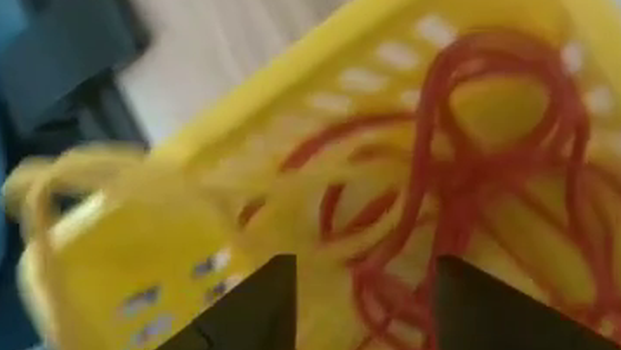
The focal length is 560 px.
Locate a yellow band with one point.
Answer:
(40,193)

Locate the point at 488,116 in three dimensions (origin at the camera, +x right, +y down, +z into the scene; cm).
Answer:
(3.8, -1.2, 11.9)

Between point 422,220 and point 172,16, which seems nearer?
point 422,220

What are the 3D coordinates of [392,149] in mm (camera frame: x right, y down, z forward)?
(18, -6, 124)

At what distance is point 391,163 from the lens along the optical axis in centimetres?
12.6

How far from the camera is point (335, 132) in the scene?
0.12 metres

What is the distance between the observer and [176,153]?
0.310 ft

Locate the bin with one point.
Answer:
[189, 193]

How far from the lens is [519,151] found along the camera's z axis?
0.12 m

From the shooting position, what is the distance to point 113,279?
12.4 centimetres

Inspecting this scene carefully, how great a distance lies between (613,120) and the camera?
0.359ft

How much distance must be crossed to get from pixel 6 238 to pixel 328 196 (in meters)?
0.58

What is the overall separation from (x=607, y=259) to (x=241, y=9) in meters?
0.10

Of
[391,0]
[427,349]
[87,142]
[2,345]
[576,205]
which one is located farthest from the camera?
[2,345]

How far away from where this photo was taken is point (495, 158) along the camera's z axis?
0.12 meters

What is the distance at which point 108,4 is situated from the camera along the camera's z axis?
161 mm

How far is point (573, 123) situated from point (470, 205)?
27 mm

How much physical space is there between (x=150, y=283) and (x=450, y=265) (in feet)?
0.23

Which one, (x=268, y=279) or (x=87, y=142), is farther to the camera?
(x=87, y=142)
